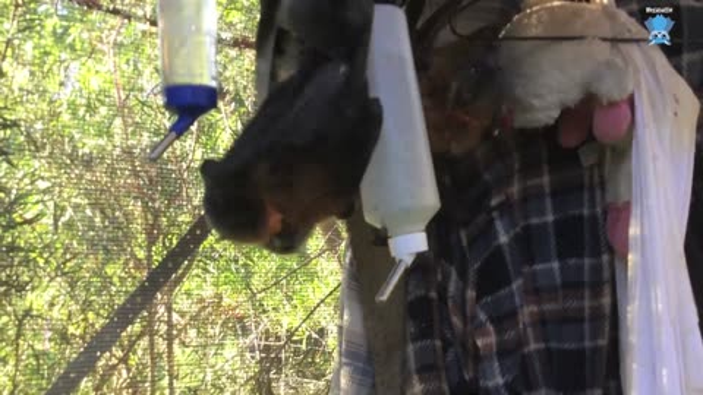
Width of the bottle nozzle seen at (402, 259) please. I need it in inches. No need to be exact.
1
wondering how long the bottle nozzle seen at (402, 259) is
I need it in inches. No need to be exact.
3
How long is the blue bottle cap seen at (188, 104) in actual size? I need it in inches. No need to be exact.
2
How far is the bottle nozzle seen at (402, 259) from me, looking through this camera? I need it in inches. No need to be exact.
47
